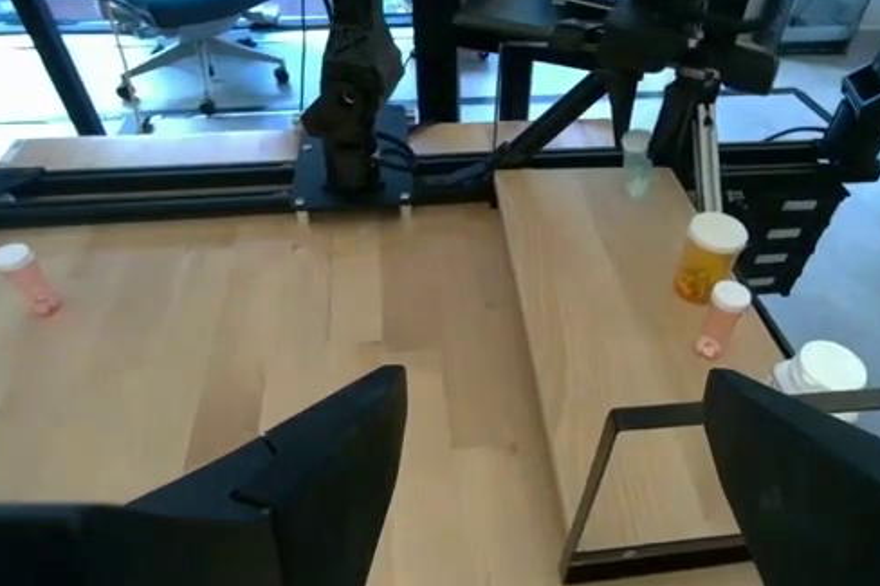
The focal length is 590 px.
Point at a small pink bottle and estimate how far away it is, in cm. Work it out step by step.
Location: (13, 260)
Endpoints: (2, 248), (56, 308)
Span in the image = sqrt((56 - 2)^2 + (308 - 248)^2) = 81 px
Real span: about 6.3 cm
Distance from the camera = focal length * real span / span in the image = 590 * 6.3 / 81 = 45.9 cm
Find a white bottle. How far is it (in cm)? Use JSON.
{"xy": [826, 368], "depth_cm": 33.9}
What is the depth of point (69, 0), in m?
2.39
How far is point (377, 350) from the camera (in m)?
0.49
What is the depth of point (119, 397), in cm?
44.5
